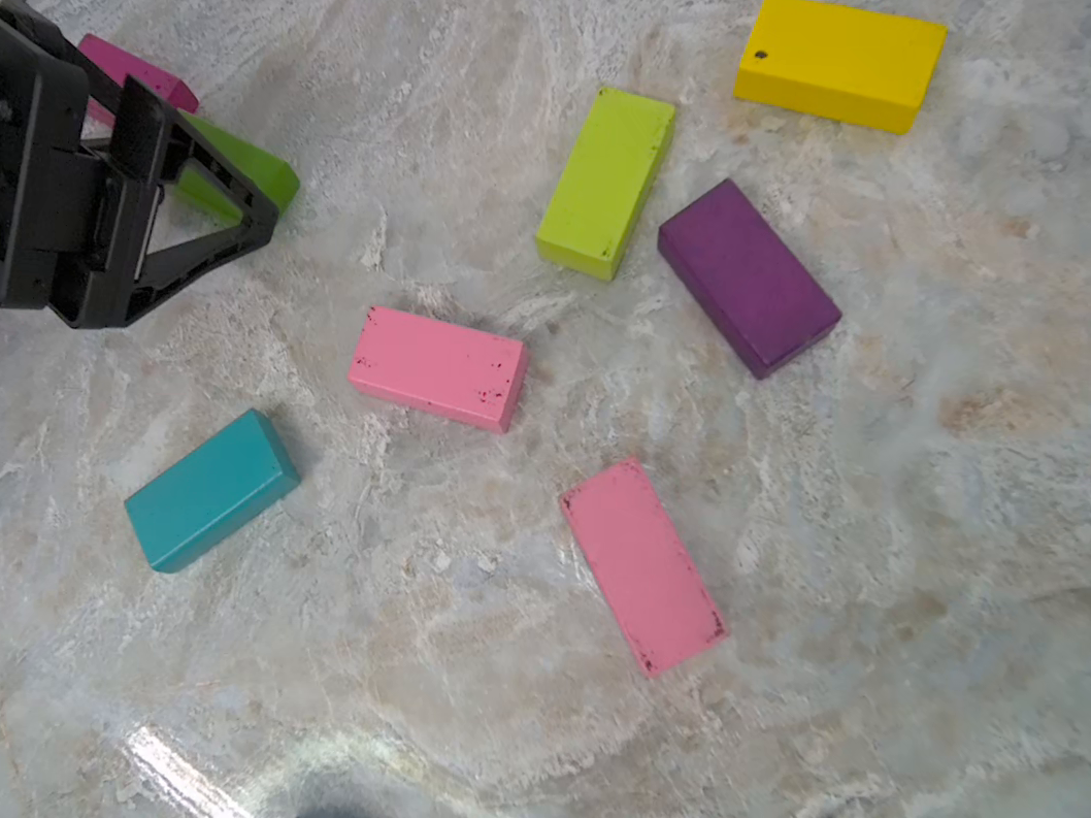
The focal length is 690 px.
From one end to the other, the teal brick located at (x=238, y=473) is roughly 6.3 centimeters.
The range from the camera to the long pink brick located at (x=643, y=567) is 21.9 centimeters.
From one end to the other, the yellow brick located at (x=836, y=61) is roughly 6.0 centimeters.
